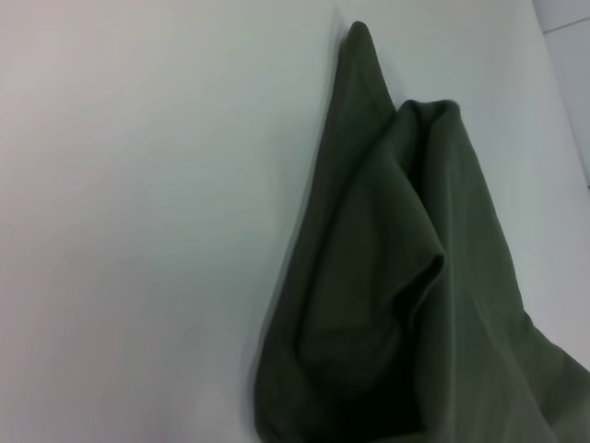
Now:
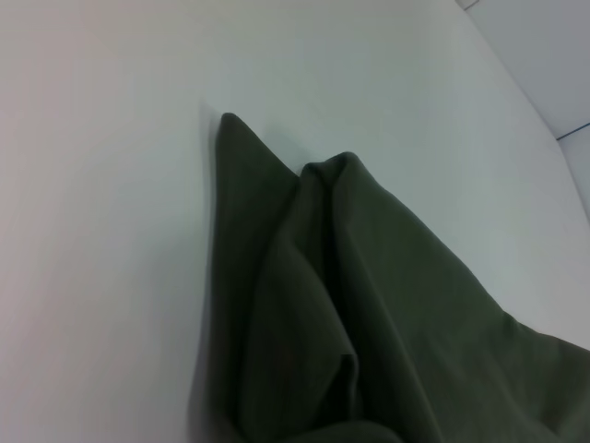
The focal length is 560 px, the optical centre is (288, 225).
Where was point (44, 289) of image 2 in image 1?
[202, 107]
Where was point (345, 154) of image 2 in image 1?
[446, 102]
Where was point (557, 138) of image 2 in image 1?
[588, 186]
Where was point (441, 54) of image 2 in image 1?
[517, 62]
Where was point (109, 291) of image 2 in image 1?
[246, 135]
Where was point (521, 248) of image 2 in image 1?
[542, 265]
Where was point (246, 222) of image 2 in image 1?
[352, 130]
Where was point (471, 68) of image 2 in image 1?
[537, 87]
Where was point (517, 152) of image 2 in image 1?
[556, 180]
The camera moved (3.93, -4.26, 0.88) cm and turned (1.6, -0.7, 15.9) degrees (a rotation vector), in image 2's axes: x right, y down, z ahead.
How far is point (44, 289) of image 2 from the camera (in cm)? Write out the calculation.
Same point in image 1: (202, 107)
Lens distortion: small
Corrected for the turn = (202, 107) rotated by (-1.6, 0.7, -15.9) degrees = (183, 150)
Parallax in x = 183 - 44 = 139 px
Pixels from centre = 183 - 288 = -105 px
Depth = (focal length · move right - pixels from centre · move ahead) / parallax = (560 · 3.93 - (-105) · 0.88) / 139 = (2200.8 - (-92.4)) / 139 = 2293.2 / 139 = 16.5 cm
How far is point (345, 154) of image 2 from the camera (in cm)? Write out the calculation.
Same point in image 1: (446, 102)
Lens distortion: small
Corrected for the turn = (446, 102) rotated by (-1.6, 0.7, -15.9) degrees = (415, 78)
Parallax in y = 78 - 154 = -76 px
Pixels from centre = 78 - 225 = -147 px
Depth = (focal length · move down - pixels from centre · move ahead) / parallax = (560 · (-4.26) - (-147) · 0.88) / (-76) = (-2385.6 - (-129.36)) / (-76) = -2256.24 / (-76) = 29.7 cm
